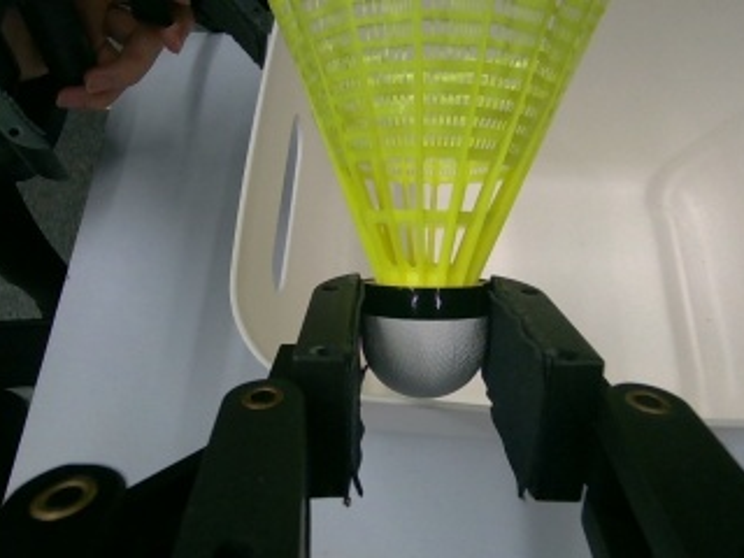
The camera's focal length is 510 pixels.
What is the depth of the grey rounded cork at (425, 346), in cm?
9.5
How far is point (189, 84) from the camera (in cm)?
36.6
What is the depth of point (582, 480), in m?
0.07
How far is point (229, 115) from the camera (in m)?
0.36
